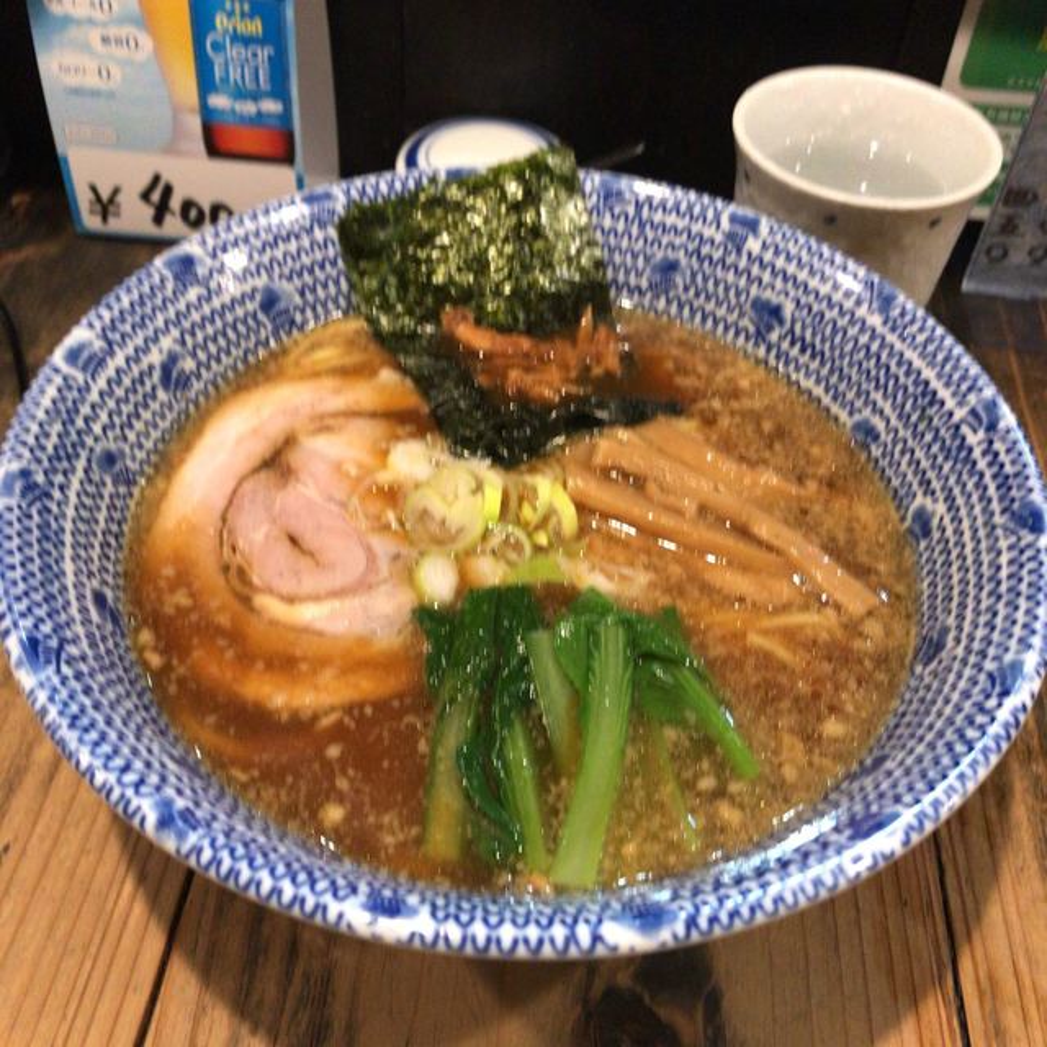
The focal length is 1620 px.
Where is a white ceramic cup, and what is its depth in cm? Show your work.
Location: (864, 164)
Endpoints: (736, 115), (972, 203)
Span in pixels = sqrt((972 - 736)**2 + (203 - 115)**2) = 252 px
True span ~ 7.1 cm
Depth = focal length * true span / span in pixels = 1620 * 7.1 / 252 = 45.6 cm
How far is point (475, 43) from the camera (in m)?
0.48
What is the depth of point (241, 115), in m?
0.45
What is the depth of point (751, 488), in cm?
39.7
